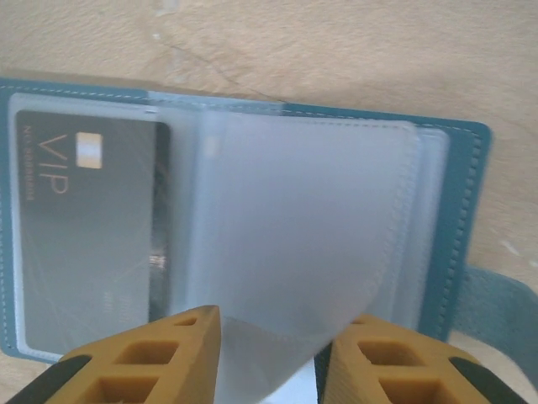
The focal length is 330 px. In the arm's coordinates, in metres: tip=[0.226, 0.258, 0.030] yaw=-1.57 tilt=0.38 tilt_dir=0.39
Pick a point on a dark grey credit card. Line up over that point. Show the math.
Dark grey credit card: at (94, 212)
Spot straight below the gripper: (269, 319)
Error right in the image ≈ -0.060 m
Error up in the image ≈ 0.027 m
Image right, in the arm's axes = (cos(yaw), sin(yaw)) = (cos(-1.57), sin(-1.57)) = (0.001, -1.000)
Image up, in the arm's axes = (-sin(yaw), cos(yaw)) = (1.000, 0.001)
Move = error right · image right + error up · image up = -0.060 · (0.001, -1.000) + 0.027 · (1.000, 0.001) = (0.027, 0.060) m
Goal = tip + move = (0.226, 0.258) + (0.027, 0.060) = (0.253, 0.318) m
Distance to move = √(0.027² + 0.060²) = 0.066 m
Lined up before moving (within 0.02 m)? 0.066 ≥ 0.02, so no
